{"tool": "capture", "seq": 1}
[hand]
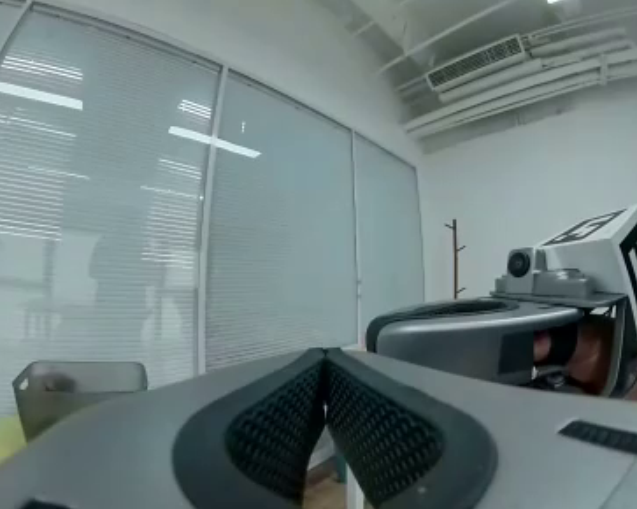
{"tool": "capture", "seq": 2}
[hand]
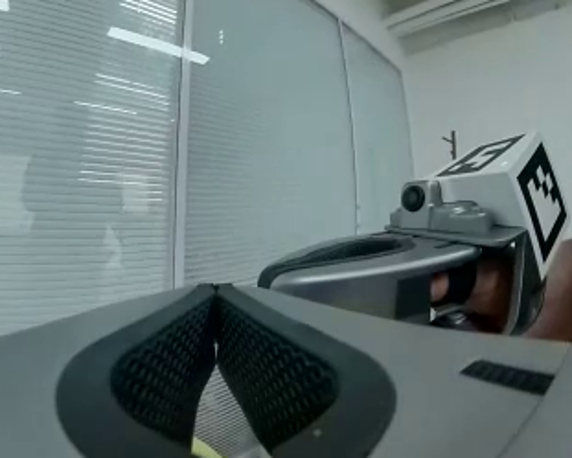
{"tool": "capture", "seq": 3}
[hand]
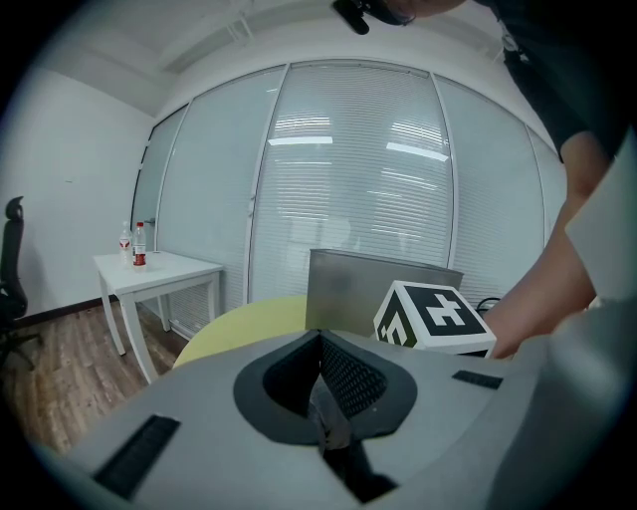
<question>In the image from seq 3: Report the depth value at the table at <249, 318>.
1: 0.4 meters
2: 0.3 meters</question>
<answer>1</answer>
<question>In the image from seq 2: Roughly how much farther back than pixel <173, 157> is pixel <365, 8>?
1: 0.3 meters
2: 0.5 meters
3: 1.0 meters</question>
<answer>3</answer>
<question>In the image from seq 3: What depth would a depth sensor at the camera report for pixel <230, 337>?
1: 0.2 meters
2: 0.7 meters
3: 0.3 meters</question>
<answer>3</answer>
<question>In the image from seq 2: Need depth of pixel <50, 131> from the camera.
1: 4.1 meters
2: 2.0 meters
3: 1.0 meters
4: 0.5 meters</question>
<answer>4</answer>
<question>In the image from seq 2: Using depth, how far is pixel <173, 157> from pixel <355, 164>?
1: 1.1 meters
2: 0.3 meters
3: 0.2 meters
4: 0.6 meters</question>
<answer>1</answer>
